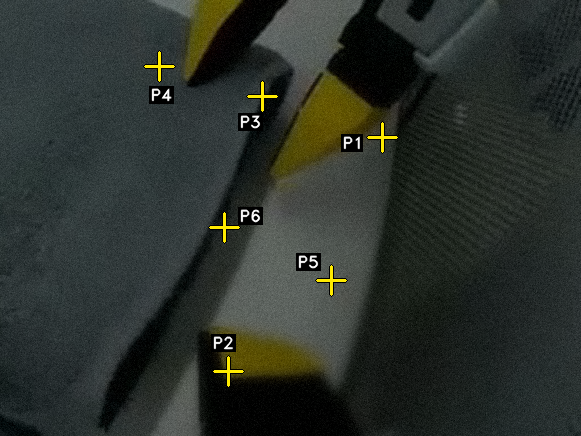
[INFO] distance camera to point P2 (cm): 9.9
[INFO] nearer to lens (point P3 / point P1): point P3
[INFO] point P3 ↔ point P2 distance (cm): 12.1
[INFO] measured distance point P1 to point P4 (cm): 11.2
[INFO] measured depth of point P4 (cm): 18.1
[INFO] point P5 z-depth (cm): 17.9
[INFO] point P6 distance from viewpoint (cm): 17.4
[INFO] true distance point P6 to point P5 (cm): 4.6
